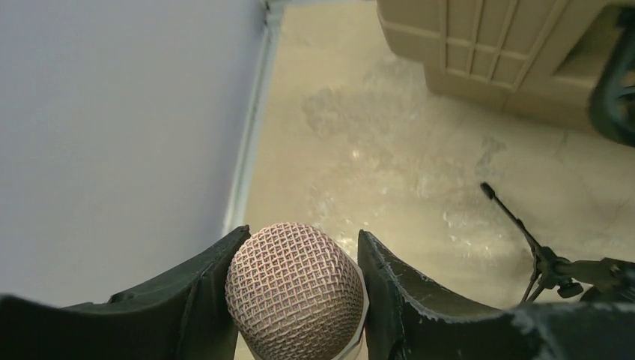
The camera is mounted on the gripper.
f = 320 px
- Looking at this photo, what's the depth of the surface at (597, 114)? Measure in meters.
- Looks like 0.148 m.
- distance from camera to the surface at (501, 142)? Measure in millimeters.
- The surface at (501, 142) sits about 420 mm away.
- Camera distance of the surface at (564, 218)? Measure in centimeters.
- 38.0 cm from the camera.
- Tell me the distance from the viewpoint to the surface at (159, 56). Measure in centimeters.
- 41.8 cm.
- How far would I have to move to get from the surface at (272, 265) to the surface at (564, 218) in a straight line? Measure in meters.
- Just about 0.415 m.
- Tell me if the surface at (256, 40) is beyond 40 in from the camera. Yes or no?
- No
